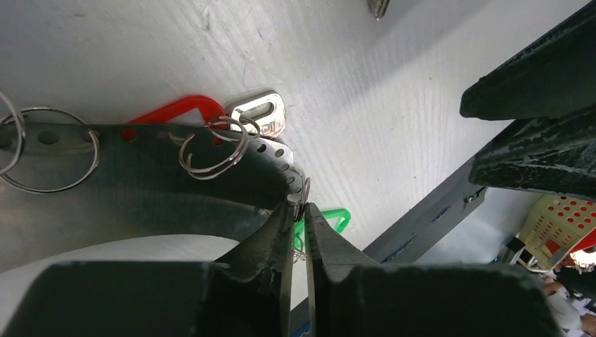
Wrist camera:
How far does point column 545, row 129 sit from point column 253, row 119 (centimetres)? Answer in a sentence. From point column 253, row 119 to point column 545, row 129 it is 9.1 cm.
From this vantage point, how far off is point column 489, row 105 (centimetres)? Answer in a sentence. From the lens, point column 489, row 105 is about 10.7 cm away.
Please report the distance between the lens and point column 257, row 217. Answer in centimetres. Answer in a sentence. From where the picture was taken, point column 257, row 217 is about 14.5 cm away.
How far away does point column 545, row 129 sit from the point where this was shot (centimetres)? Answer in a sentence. Point column 545, row 129 lies at roughly 8.2 cm from the camera.
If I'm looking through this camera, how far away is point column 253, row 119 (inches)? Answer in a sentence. The distance from the camera to point column 253, row 119 is 4.5 in.
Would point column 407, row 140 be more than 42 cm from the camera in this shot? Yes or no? No.
